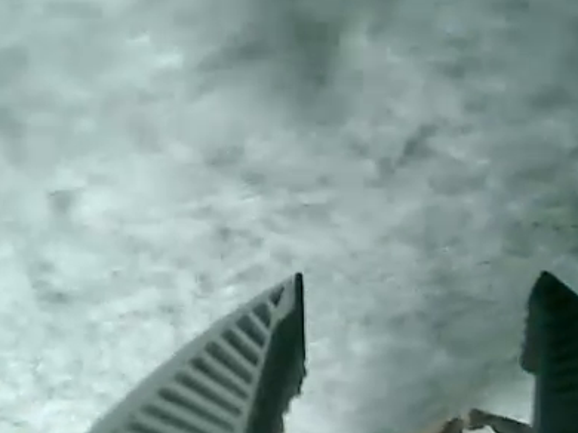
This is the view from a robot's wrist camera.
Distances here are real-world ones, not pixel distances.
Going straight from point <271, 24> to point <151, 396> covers 70 millimetres.
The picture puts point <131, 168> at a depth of 152 millimetres.
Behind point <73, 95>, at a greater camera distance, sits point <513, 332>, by 61 millimetres.
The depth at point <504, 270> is 179 millimetres.
